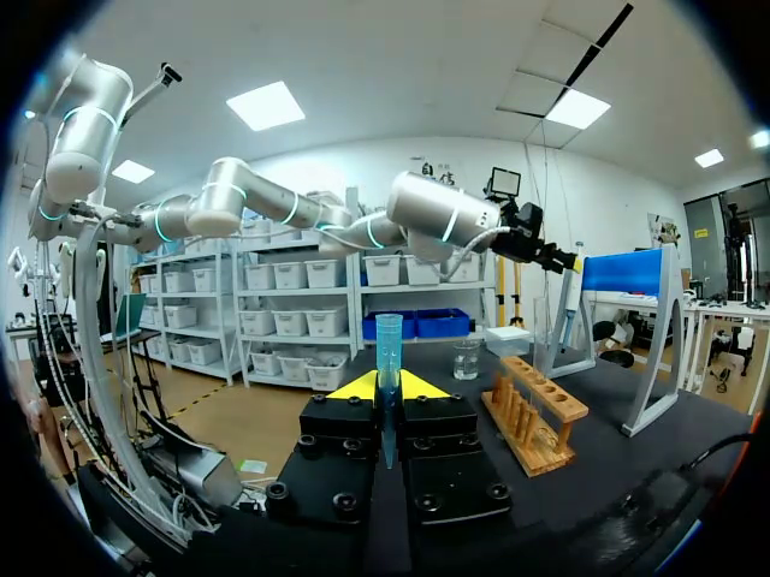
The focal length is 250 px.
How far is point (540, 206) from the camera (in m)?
2.47
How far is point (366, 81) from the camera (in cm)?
163.8
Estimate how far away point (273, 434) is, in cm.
135.5
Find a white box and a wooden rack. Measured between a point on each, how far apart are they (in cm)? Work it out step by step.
White box: at (380, 267), depth ≈ 197.6 cm
Wooden rack: at (542, 450), depth ≈ 22.8 cm
Offset across the image ≈ 41.9 cm
Depth offset = 197.6 − 22.8 = 174.8 cm
Total distance = √(offset across the image² + depth offset²) = √(41.9² + 174.8²) = 179.8 cm
